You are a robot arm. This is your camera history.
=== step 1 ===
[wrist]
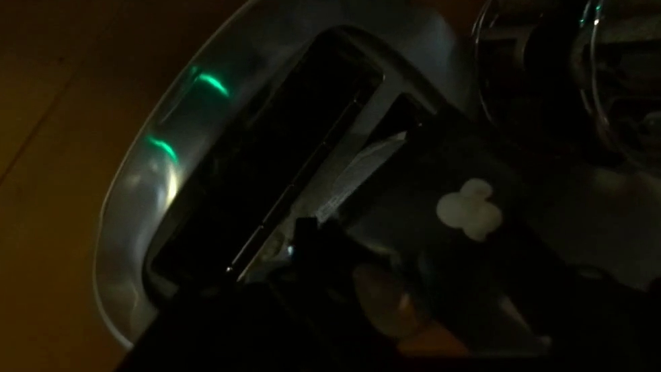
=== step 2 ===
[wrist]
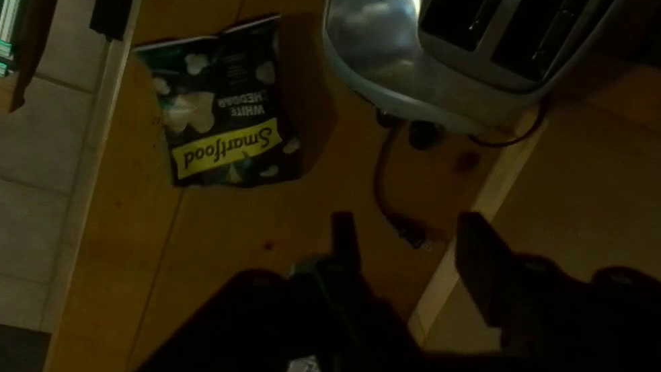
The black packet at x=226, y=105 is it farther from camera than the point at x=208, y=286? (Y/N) N
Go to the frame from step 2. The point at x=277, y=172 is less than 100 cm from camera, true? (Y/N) Y
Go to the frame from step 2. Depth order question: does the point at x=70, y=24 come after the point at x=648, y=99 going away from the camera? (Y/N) Y
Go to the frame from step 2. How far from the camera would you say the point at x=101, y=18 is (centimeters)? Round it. ~110 cm
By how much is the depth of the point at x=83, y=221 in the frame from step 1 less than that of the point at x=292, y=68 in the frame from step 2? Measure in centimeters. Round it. 8 cm
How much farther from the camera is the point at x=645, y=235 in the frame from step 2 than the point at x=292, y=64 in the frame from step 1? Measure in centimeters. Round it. 16 cm
